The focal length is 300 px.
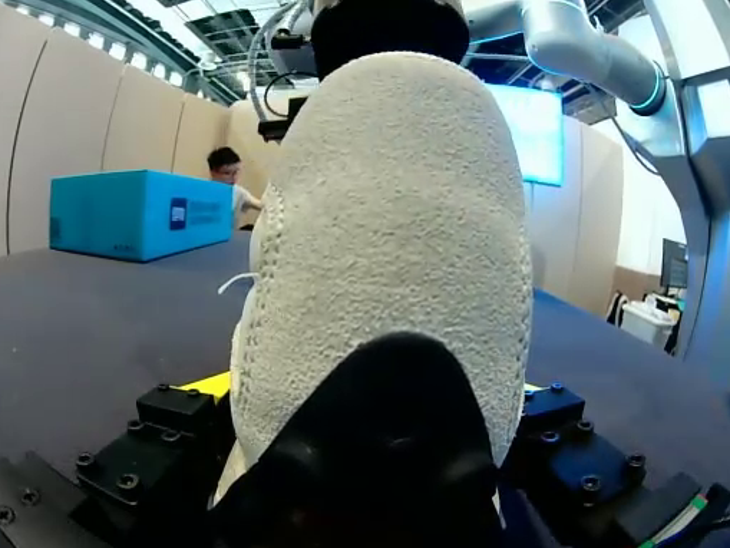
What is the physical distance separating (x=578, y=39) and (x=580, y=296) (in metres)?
2.643

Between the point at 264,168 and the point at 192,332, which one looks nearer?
the point at 192,332

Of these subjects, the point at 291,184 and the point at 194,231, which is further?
the point at 194,231

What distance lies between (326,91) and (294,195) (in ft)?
0.083

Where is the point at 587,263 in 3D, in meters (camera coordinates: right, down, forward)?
(2.008, -0.066, 2.207)

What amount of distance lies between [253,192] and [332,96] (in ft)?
8.632

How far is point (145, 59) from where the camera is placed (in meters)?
3.130

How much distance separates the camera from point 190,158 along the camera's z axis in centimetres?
221.2

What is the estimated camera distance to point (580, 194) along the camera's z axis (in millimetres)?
2055

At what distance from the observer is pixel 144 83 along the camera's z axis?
1455mm

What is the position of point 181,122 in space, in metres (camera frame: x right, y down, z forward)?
(-1.580, -1.274, 2.014)

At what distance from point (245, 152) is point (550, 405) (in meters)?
2.818

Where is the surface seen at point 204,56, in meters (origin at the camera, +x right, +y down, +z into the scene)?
(-2.837, -3.769, 3.745)

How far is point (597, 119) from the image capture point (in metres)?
2.949

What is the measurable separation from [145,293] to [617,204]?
3430mm

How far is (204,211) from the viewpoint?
55.9cm

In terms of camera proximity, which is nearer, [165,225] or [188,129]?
[165,225]

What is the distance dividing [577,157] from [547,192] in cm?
54.5

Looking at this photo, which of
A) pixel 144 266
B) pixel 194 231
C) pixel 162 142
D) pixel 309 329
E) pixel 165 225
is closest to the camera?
pixel 309 329

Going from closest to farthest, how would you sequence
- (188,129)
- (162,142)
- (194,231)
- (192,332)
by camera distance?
(192,332) < (194,231) < (162,142) < (188,129)

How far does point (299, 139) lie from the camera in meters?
0.059

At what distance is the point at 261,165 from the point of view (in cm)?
239.9

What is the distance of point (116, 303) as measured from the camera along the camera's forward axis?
21.3cm
